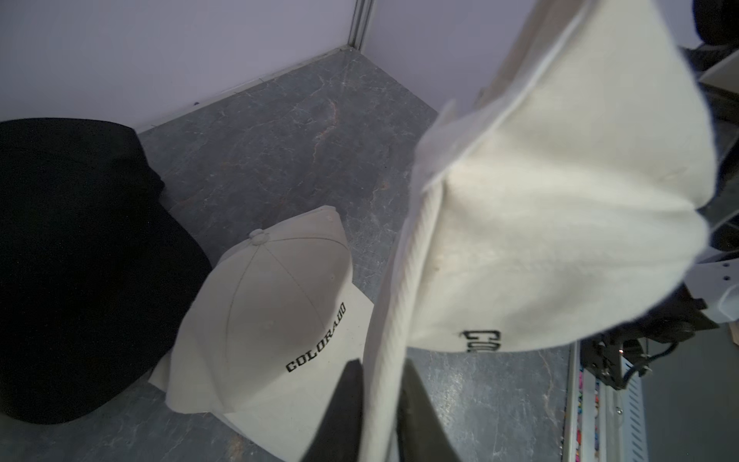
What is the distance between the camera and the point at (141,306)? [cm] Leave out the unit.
24.4

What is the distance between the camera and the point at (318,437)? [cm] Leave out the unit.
6.3

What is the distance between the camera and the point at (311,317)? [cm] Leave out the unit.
23.2

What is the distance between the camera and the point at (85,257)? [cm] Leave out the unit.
21.7

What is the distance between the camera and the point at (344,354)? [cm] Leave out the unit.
31.1

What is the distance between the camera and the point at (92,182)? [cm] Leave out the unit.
21.3

